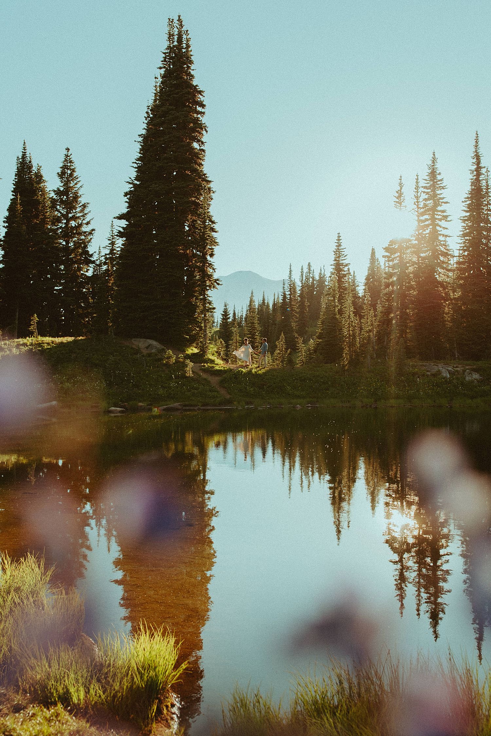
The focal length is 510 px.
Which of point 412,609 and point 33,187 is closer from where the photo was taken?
point 412,609

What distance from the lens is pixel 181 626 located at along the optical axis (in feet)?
19.4

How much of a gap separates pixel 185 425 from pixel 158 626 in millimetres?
18739

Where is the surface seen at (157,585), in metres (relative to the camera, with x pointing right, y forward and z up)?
(-1.20, 6.95, -2.96)

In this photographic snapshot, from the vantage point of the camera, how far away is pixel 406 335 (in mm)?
48844

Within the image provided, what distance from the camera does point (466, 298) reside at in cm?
5009

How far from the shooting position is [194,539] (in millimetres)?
8977

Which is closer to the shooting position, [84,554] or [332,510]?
[84,554]

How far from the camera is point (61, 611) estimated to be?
5.29 metres

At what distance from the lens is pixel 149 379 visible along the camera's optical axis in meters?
32.6

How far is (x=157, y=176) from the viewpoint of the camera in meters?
40.0

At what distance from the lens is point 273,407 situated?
34.4m

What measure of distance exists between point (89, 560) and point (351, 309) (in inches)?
1882

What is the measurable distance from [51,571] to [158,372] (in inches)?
1054

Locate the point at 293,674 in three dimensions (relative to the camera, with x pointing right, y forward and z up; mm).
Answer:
(476, 5027, -3017)

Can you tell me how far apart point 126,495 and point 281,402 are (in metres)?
24.4

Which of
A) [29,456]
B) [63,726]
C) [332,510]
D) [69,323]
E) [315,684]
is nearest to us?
[63,726]

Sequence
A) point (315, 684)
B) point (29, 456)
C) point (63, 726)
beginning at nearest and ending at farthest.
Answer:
point (63, 726) < point (315, 684) < point (29, 456)

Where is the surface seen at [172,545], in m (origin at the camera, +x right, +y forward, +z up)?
(-1.24, 8.59, -2.99)

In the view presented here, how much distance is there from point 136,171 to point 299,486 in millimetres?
34575

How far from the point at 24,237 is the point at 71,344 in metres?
17.1

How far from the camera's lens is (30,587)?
18.4ft

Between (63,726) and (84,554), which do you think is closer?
(63,726)
